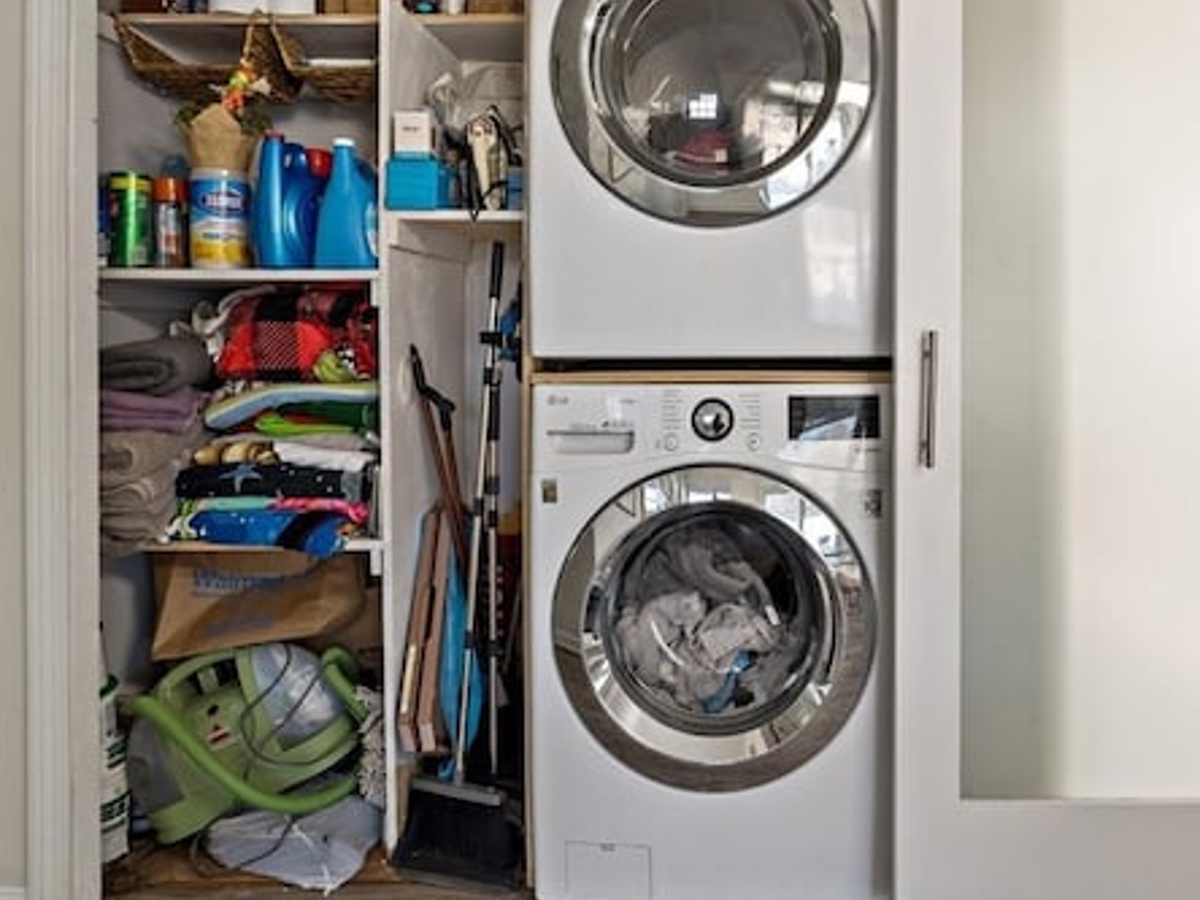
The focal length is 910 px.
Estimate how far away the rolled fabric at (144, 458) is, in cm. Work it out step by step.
Edge pixels: (99, 445), (203, 440)
Actual span ~ 20.2 cm
Apparent span = sqrt((203 - 99)**2 + (445 - 440)**2) = 104 px
Distance = focal length * actual span / apparent span = 910 * 20.2 / 104 = 176.8 cm
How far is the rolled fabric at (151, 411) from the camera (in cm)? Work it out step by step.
Edge pixels: (99, 411), (201, 411)
Actual span ~ 20.3 cm
Apparent span = 201 - 99 = 102 px
Distance = focal length * actual span / apparent span = 910 * 20.3 / 102 = 181.1 cm
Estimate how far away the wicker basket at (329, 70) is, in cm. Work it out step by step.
Edge pixels: (269, 30), (377, 69)
Actual span ~ 25.0 cm
Apparent span = sqrt((377 - 269)**2 + (69 - 30)**2) = 115 px
Distance = focal length * actual span / apparent span = 910 * 25.0 / 115 = 197.8 cm
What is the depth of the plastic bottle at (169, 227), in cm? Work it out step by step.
Edge pixels: (169, 175), (169, 268)
Actual span ~ 18.8 cm
Apparent span = 268 - 175 = 93 px
Distance = focal length * actual span / apparent span = 910 * 18.8 / 93 = 184.0 cm
